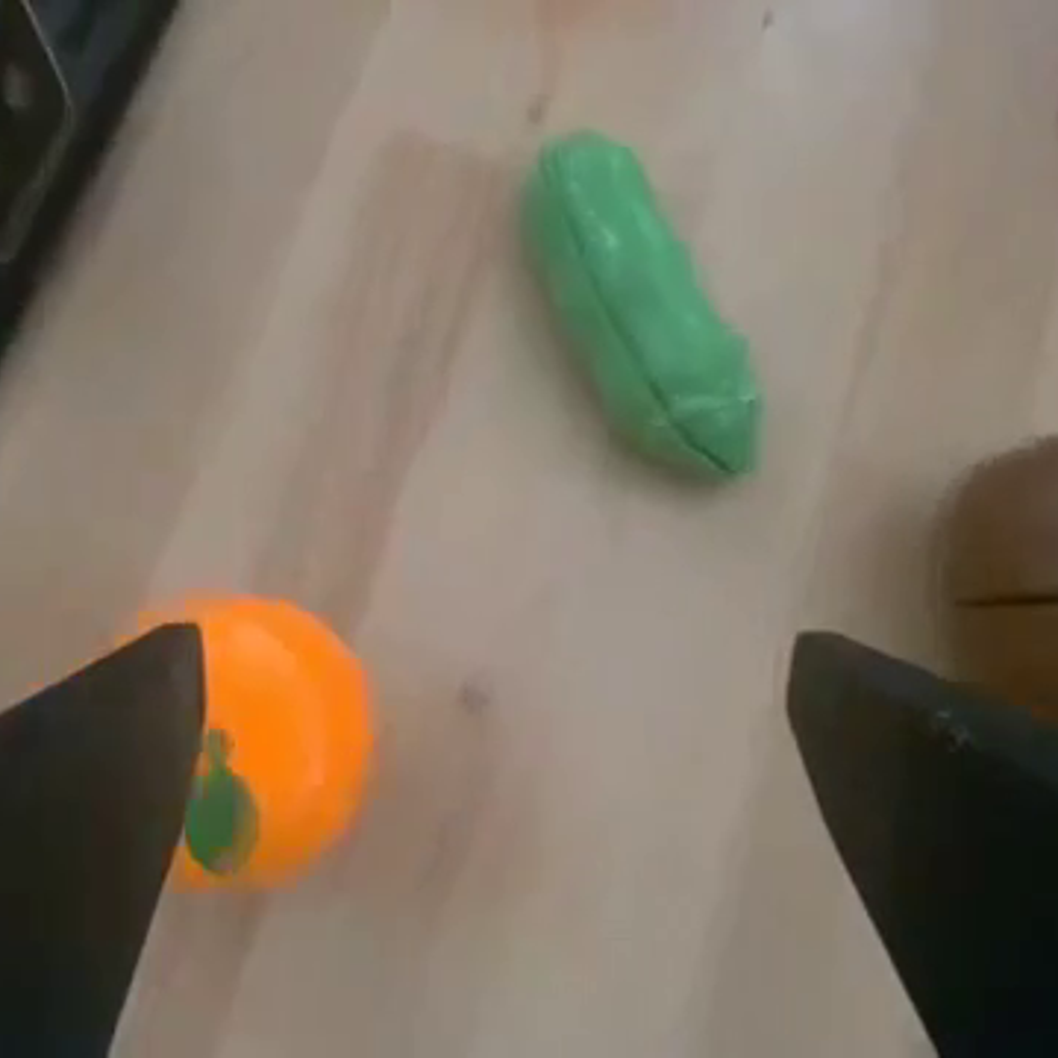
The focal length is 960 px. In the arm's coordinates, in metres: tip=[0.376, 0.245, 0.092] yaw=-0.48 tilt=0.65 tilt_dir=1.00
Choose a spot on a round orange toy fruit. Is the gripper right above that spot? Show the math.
Round orange toy fruit: pixel (286, 750)
Spot straight below the gripper: (433, 743)
Error right in the image ≈ -0.029 m
Error up in the image ≈ -0.005 m
Image right, in the arm's axes = (cos(yaw), sin(yaw)) = (cos(-0.48), sin(-0.48)) = (0.887, -0.462)
Image up, in the arm's axes = (-sin(yaw), cos(yaw)) = (0.462, 0.887)
Move = error right * image right + error up * image up = -0.029 * (0.887, -0.462) + (-0.005) * (0.462, 0.887) = (-0.028, 0.009) m
Target = tip + move = (0.376, 0.245) + (-0.028, 0.009) = (0.348, 0.254) m
Distance to move = sqrt((-0.028)^2 + 0.009^2) = 0.029 m
Lined up (within 0.02 m)? 0.029 >= 0.02, so no
